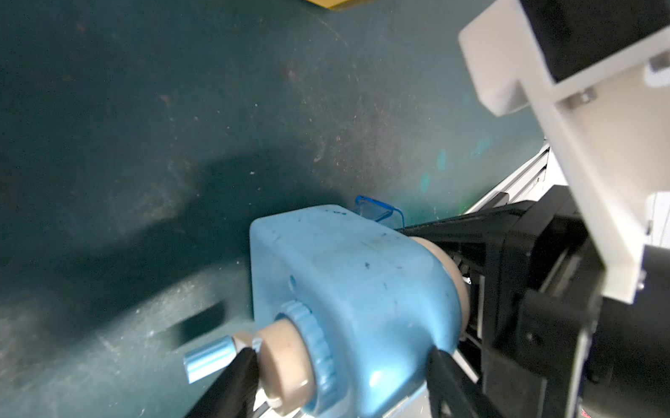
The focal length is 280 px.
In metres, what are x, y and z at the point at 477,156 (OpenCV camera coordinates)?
(0.139, -0.048, 0.272)

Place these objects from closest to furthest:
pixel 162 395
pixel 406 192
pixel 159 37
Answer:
pixel 159 37 < pixel 162 395 < pixel 406 192

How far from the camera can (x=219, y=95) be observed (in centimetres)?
11.0

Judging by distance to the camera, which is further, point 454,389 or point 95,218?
point 95,218

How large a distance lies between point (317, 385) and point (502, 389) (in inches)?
2.39

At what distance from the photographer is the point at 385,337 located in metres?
0.082

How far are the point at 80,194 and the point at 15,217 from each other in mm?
15

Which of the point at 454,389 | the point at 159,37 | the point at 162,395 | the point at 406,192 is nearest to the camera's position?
the point at 454,389

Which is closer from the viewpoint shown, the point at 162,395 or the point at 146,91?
the point at 146,91

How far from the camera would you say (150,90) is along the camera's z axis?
0.315 feet

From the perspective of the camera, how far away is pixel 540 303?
7.9 cm

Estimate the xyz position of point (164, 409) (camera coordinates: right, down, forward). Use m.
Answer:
(-0.073, 0.081, 0.125)

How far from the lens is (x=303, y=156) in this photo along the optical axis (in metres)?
0.141

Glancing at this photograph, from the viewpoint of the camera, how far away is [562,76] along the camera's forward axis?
76 millimetres

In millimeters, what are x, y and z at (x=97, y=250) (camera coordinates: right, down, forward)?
(-79, 13, 97)

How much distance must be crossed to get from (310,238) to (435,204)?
0.159 m

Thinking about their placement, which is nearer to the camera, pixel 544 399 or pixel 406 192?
pixel 544 399

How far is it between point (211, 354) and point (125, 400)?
36mm

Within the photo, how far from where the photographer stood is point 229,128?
0.115 metres

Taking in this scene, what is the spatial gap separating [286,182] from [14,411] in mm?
115

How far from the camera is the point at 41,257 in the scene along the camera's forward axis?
88 millimetres

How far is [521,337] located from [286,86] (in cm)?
12.4

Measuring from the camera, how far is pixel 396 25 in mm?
162
